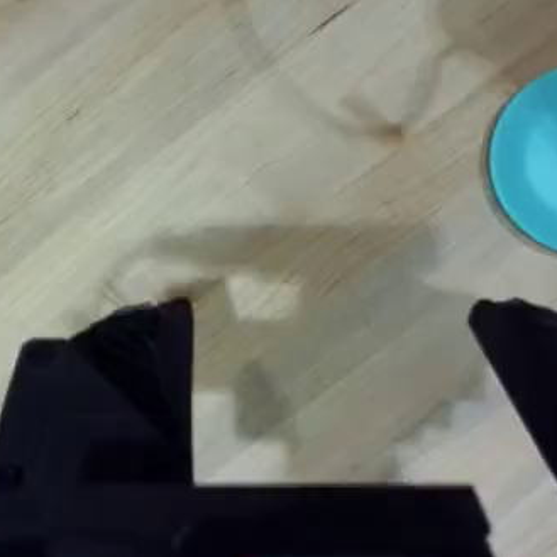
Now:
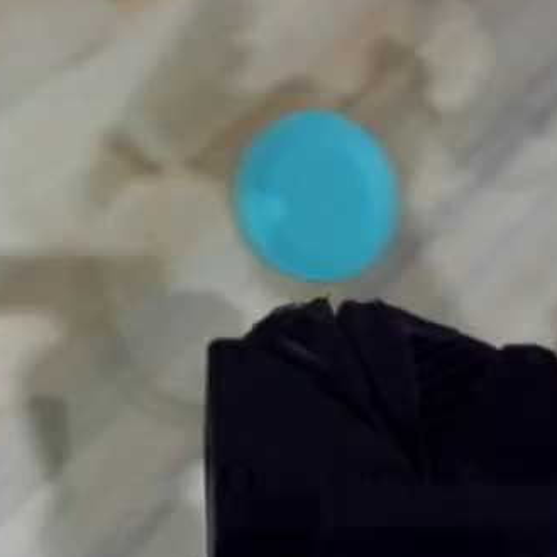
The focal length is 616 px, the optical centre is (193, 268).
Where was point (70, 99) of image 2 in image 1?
[314, 68]
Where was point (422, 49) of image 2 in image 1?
out of view
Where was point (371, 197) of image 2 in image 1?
out of view
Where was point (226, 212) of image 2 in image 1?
[473, 179]
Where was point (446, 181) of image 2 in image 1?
out of view
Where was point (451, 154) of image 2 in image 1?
out of view
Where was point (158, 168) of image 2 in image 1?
[400, 134]
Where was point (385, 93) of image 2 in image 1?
out of view
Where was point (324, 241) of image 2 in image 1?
out of view
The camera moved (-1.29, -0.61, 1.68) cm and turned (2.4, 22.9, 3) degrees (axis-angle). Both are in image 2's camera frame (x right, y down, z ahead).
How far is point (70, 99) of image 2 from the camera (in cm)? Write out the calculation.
Match in image 1: (314, 68)
Lens distortion: small
Corrected for the turn = (314, 68) rotated by (-2.4, -22.9, -3) degrees = (55, 96)
Disparity in x = 55 - 70 = -15 px
Pixels from centre = 55 - 193 = -138 px
Depth = (focal length * move right - pixels from centre * move ahead) / disparity = (616 * (-1.29) - (-138) * 1.68) / (-15) = (-794.64 - (-231.84)) / (-15) = -562.8 / (-15) = 37.5 cm
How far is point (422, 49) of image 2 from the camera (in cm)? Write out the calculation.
Match in image 1: out of view, so can't triangulate
Depth ~ 45.3 cm
